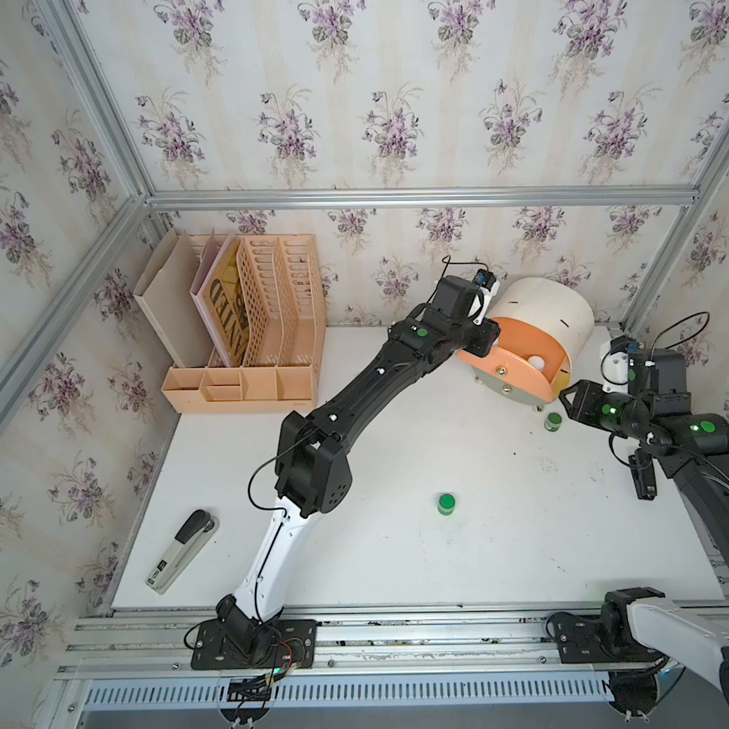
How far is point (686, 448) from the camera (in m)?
0.49
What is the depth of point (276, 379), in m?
1.01
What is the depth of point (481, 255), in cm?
112.0
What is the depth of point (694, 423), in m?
0.52
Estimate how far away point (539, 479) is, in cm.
95.2
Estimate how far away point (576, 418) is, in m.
0.67
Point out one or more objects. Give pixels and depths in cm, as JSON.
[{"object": "green paint can", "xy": [447, 501], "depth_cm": 88.1}, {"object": "green paint can near cabinet", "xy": [551, 424], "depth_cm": 100.2}, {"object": "beige desk file organizer", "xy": [266, 316], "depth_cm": 121.7}]
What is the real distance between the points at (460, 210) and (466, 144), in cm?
15.0
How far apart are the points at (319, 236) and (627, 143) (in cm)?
69.8
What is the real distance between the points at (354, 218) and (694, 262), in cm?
79.1
